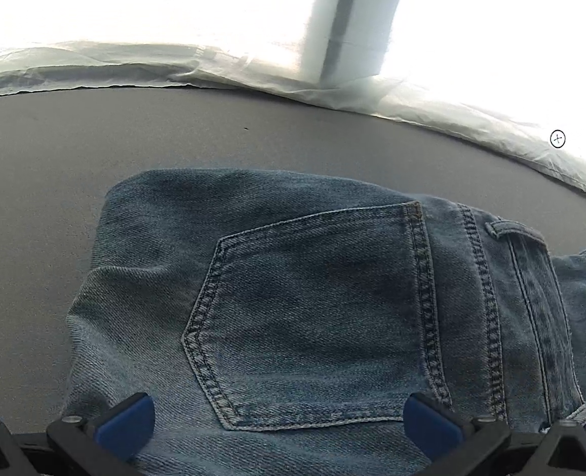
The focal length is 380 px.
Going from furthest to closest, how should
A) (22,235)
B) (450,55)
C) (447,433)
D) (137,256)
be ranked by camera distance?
(450,55) > (22,235) > (137,256) > (447,433)

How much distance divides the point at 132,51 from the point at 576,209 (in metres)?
0.61

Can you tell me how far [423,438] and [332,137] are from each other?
32.8 cm

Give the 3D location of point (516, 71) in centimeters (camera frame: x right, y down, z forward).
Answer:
(25.7, -20.7, 35.4)

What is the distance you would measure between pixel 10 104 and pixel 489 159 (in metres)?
0.63

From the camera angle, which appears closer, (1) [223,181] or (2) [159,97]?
(1) [223,181]

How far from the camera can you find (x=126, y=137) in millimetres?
349

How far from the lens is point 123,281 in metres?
0.19

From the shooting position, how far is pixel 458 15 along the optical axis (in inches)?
12.37

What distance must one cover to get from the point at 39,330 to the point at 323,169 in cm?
27.6

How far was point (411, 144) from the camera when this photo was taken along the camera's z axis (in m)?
0.41

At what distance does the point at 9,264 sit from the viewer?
23.8 centimetres

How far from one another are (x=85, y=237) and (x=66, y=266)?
0.03 meters

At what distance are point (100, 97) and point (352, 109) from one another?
295mm

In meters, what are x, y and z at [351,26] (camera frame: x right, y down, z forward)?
(0.061, -0.222, 0.343)

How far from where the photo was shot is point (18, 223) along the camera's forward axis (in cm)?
26.5

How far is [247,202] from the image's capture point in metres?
0.22

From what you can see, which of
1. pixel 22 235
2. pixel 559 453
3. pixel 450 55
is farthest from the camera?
pixel 450 55

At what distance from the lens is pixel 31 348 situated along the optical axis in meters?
0.20

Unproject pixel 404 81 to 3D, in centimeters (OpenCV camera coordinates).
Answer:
(12.6, -18.2, 39.2)

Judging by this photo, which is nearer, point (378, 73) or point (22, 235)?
point (22, 235)

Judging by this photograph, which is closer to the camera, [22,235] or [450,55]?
[22,235]

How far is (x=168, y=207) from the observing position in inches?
8.59
